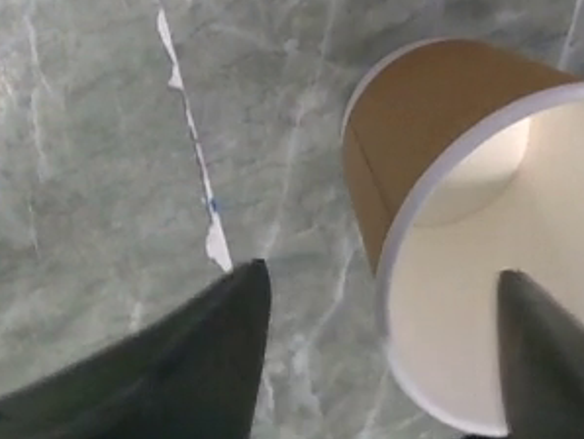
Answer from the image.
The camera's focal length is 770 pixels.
camera range to the spot at <416, 171> - 0.152 meters.
est. distance the spot at <416, 171> to the spot at <98, 289> - 0.131 meters.
the spot at <494, 379> or the spot at <198, 430> farther away - The spot at <494, 379>.
